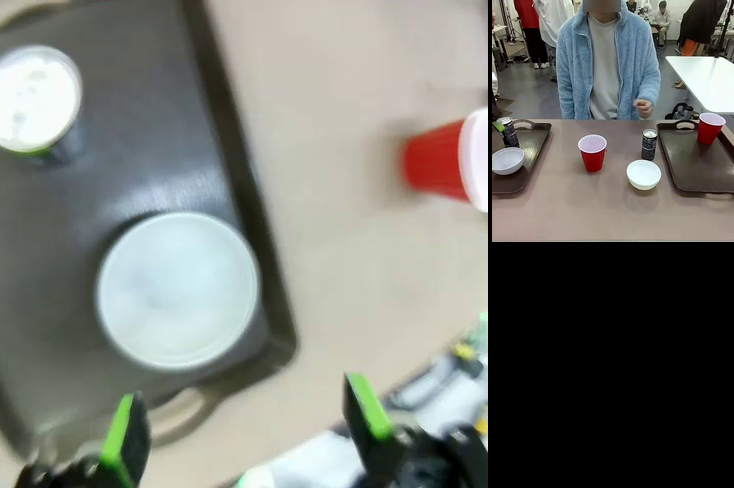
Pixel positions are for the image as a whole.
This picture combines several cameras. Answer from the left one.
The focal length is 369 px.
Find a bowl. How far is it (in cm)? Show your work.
Position in the image: (177, 290)
Edge pixels: (97, 291), (258, 291)
Span in the image = 258 - 97 = 161 px
Actual span ≈ 13.7 cm
Distance from the camera = focal length · actual span / span in the image = 369 · 13.7 / 161 = 31.4 cm
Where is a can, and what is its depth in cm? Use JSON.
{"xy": [29, 101], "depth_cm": 13.0}
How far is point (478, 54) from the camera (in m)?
0.433
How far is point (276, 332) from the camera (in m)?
0.353
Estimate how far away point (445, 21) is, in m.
0.394
